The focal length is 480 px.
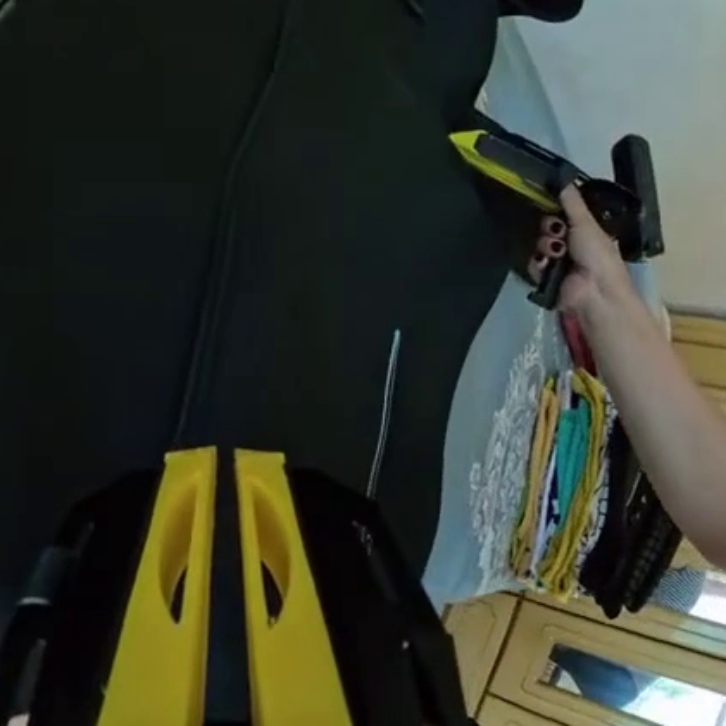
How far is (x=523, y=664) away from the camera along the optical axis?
5.271 ft

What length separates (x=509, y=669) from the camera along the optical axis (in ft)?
5.31

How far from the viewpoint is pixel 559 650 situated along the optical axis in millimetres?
1578

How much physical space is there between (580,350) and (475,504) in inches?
23.07

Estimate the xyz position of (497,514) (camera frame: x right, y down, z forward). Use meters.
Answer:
(0.222, 0.228, 0.743)

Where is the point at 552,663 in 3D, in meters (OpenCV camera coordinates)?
(0.792, 1.062, 1.571)

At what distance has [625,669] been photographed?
1458 mm

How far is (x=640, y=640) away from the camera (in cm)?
146.4

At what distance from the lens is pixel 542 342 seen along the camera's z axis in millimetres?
901

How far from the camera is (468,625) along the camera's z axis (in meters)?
1.72

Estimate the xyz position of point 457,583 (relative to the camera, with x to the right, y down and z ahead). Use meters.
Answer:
(0.144, 0.294, 0.628)

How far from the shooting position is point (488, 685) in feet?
5.32

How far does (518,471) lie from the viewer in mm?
827

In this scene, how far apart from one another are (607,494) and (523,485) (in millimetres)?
156
